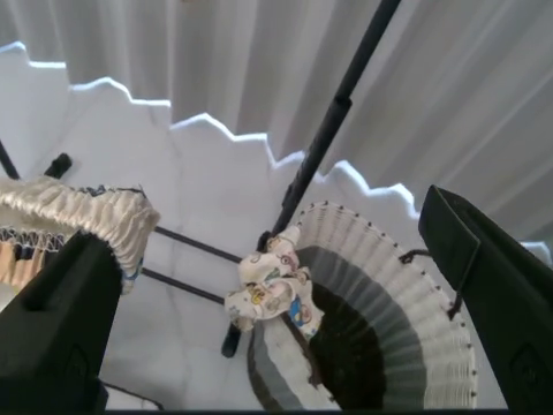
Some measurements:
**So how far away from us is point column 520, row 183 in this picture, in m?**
1.271 m

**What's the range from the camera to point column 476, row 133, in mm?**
1172 mm

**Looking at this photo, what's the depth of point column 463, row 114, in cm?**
114.6 cm

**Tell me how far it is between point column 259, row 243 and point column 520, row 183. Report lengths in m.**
0.890 m

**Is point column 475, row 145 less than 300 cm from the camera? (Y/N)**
Y

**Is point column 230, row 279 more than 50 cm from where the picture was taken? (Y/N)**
Y

